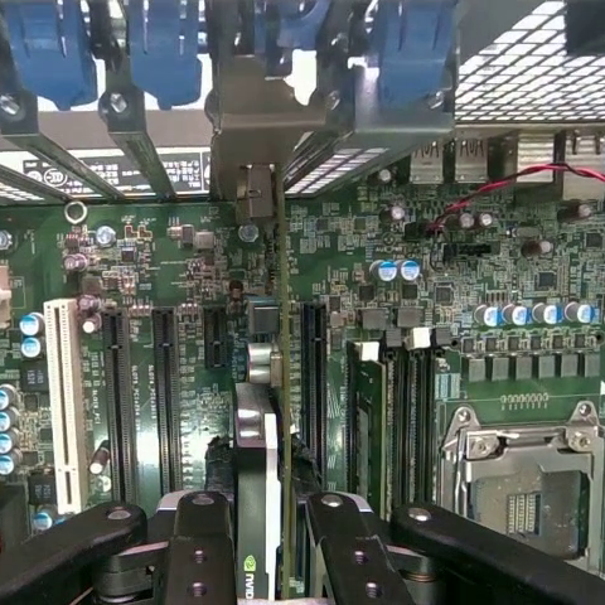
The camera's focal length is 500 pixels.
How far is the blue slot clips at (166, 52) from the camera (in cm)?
8.1
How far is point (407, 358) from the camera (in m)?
0.207
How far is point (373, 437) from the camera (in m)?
0.196
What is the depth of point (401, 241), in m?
0.208
